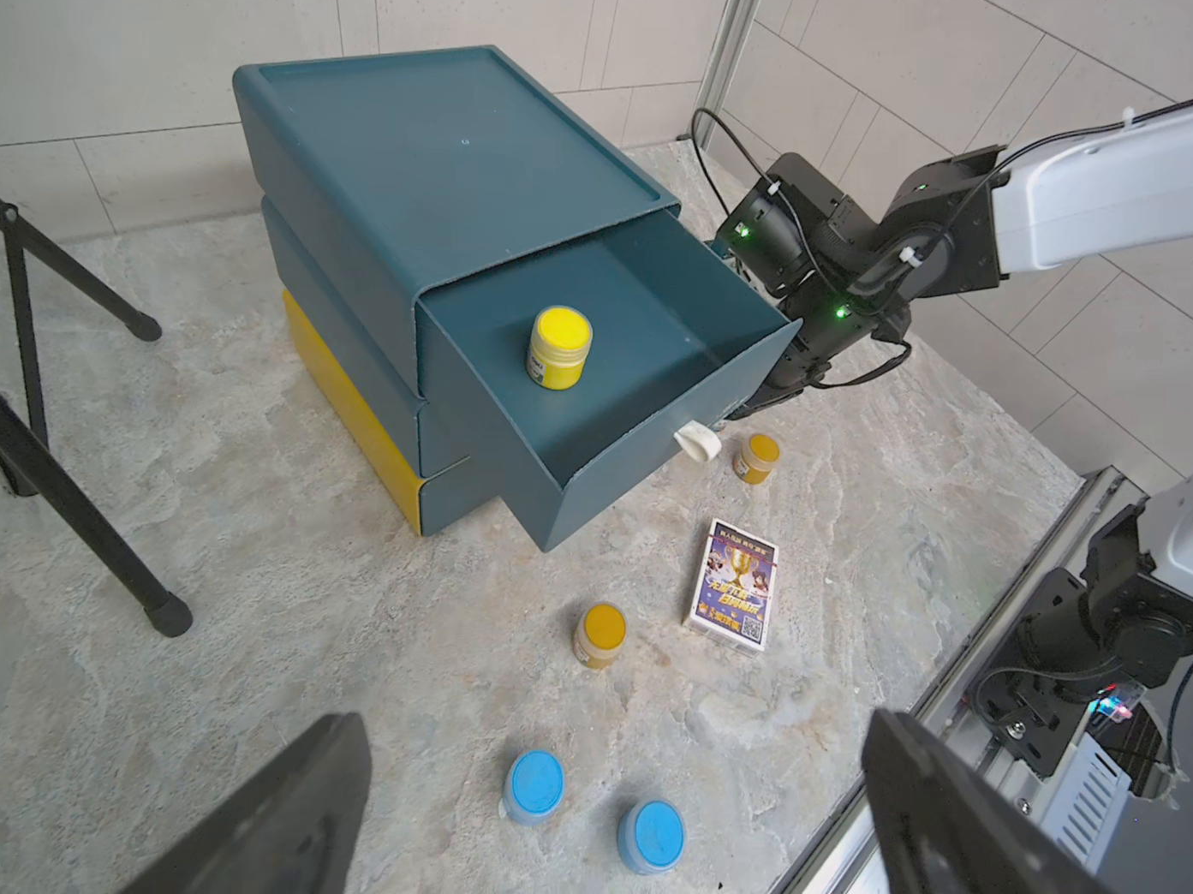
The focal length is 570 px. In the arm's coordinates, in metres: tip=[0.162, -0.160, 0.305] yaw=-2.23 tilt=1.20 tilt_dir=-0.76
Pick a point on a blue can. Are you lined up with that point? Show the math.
Blue can: pixel (651, 827)
Where the gripper would land if lowered vertically: (486, 877)
Offset right in the image ≈ 0.088 m
Offset up in the image ≈ 0.020 m
Image right, in the arm's axes = (cos(yaw), sin(yaw)) = (cos(-2.23), sin(-2.23)) = (-0.612, -0.790)
Image up, in the arm's axes = (-sin(yaw), cos(yaw)) = (0.790, -0.612)
Move = offset right × image right + offset up × image up = 0.088 × (-0.612, -0.790) + 0.020 × (0.790, -0.612) = (-0.038, -0.082) m
Goal = tip + move = (0.162, -0.160) + (-0.038, -0.082) = (0.124, -0.242) m
Length of the move = √((-0.038)² + (-0.082)²) = 0.090 m
Lined up (within 0.02 m)? 0.090 ≥ 0.02, so no
